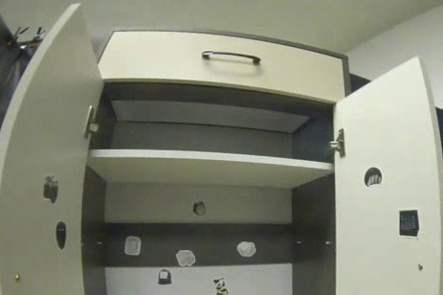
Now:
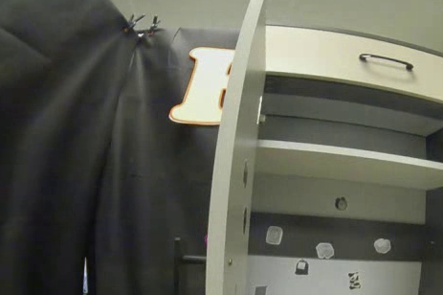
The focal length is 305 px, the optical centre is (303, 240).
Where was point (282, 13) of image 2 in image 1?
[177, 15]
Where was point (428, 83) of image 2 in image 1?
[277, 77]
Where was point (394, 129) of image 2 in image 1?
[255, 127]
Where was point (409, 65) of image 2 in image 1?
[256, 59]
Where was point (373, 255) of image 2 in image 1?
[239, 259]
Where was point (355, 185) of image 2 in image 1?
[213, 188]
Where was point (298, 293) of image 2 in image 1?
out of view
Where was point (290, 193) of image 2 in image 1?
[146, 201]
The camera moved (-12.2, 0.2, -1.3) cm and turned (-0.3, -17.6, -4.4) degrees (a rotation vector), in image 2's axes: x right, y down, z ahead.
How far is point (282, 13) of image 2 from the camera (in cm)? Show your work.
In image 1: (177, 15)
Lens distortion: too large to triangulate
Depth ≈ 165.8 cm
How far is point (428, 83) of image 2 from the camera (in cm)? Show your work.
In image 1: (277, 77)
Lens distortion: too large to triangulate
Depth ≈ 52.2 cm
